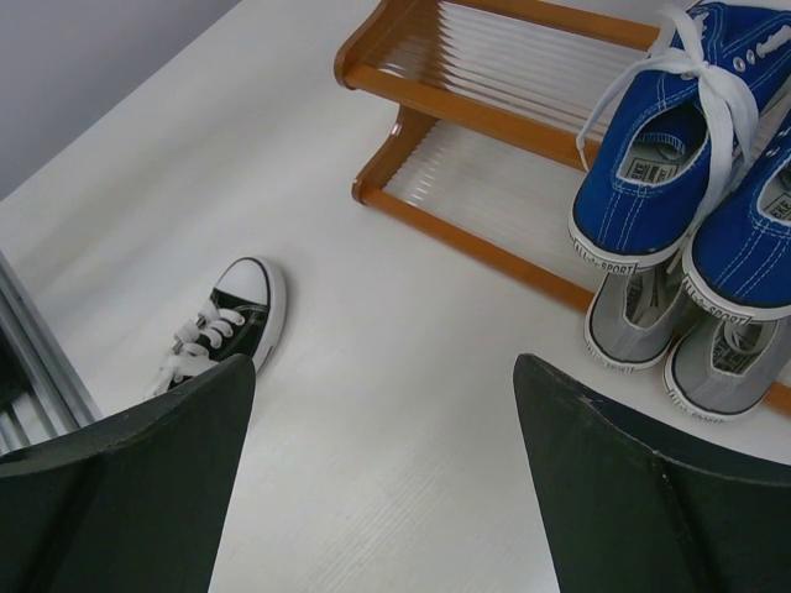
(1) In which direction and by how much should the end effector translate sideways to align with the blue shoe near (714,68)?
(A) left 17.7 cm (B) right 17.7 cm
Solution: B
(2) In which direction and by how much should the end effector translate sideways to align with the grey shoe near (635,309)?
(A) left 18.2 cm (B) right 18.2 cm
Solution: B
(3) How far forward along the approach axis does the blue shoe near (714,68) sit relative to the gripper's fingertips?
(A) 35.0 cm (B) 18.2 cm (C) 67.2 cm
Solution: B
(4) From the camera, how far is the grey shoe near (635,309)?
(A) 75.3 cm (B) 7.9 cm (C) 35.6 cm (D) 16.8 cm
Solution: C
